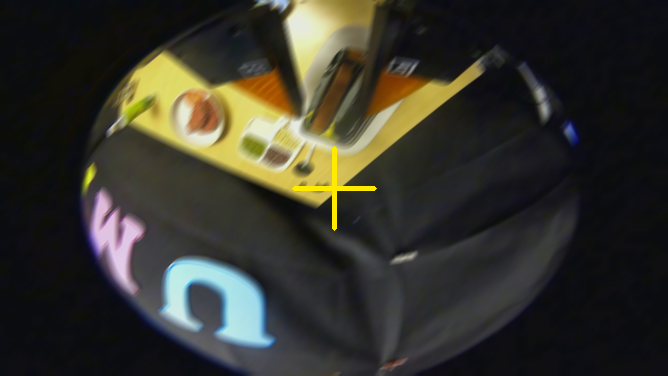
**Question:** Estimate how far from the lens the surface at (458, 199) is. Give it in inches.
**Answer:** Around 20.1 inches

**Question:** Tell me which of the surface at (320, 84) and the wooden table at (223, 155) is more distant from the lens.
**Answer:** The wooden table at (223, 155)

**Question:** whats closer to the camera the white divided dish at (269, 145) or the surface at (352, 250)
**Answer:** The white divided dish at (269, 145)

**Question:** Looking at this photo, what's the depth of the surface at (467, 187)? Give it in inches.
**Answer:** Around 19.7 inches

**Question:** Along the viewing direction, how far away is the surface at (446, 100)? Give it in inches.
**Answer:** Around 11.6 inches

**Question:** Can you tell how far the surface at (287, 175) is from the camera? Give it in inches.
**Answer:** Around 20.7 inches

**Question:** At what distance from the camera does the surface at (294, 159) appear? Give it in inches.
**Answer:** Around 18.5 inches

